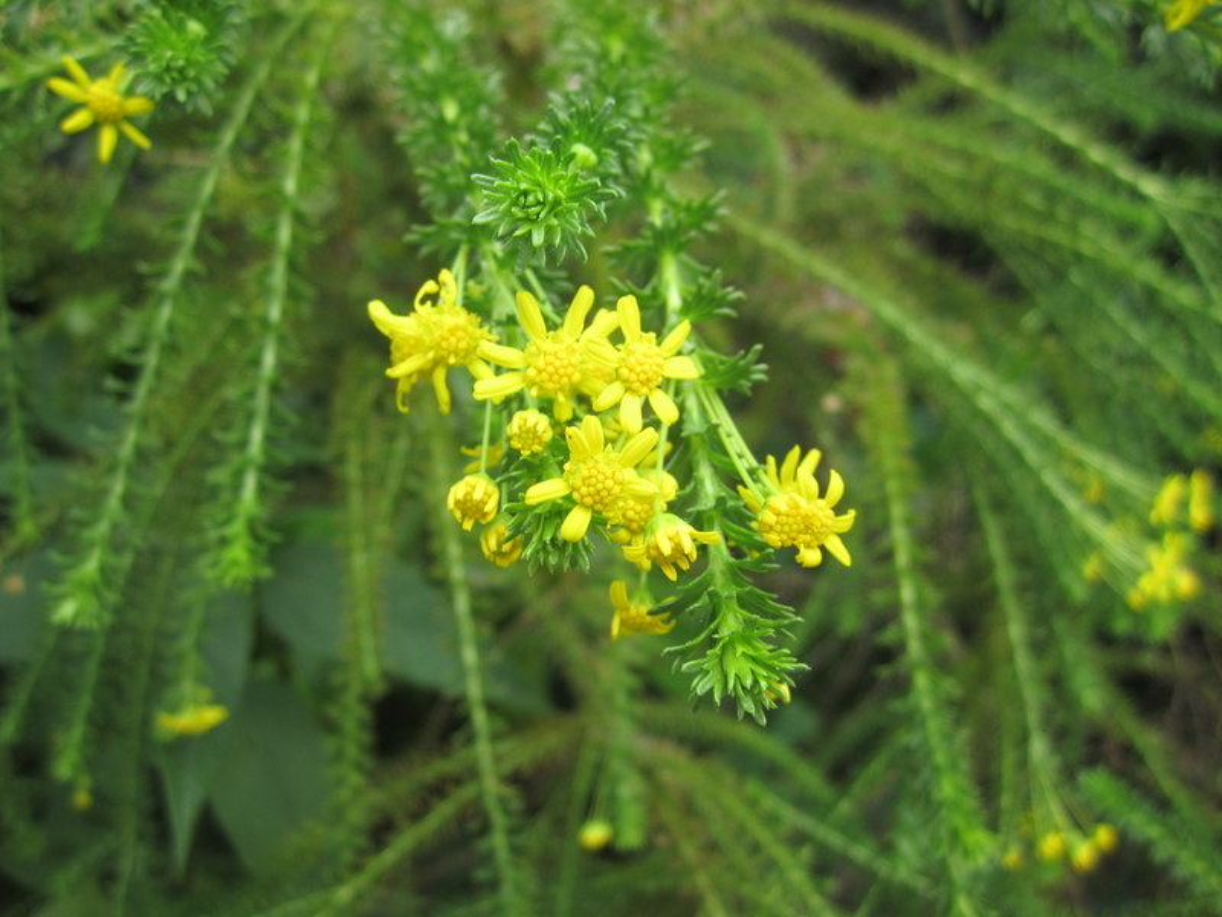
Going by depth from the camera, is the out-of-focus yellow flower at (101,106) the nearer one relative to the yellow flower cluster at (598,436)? No.
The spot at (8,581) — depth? 22.9 cm.
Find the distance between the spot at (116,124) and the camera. 17.3 cm.
